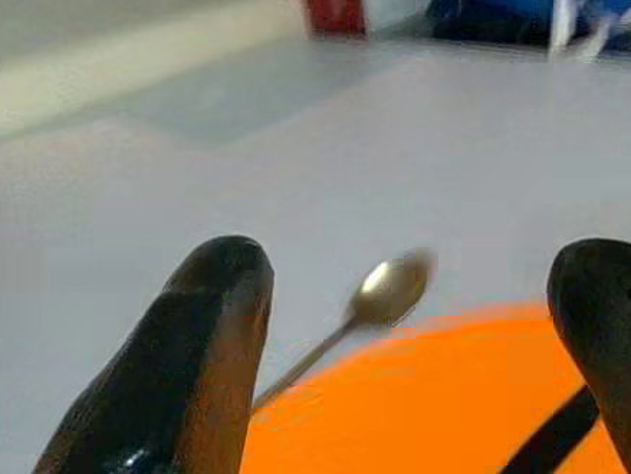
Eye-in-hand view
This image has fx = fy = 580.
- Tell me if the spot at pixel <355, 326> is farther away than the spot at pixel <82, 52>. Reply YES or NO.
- NO.
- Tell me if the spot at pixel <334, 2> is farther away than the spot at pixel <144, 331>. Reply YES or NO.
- YES.
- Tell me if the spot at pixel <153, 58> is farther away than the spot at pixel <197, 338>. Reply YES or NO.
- YES.
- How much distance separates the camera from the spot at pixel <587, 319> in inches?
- Somewhere near 3.4 in.
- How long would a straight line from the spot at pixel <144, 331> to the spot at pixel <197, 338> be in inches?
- Roughly 0.3 in in a straight line.
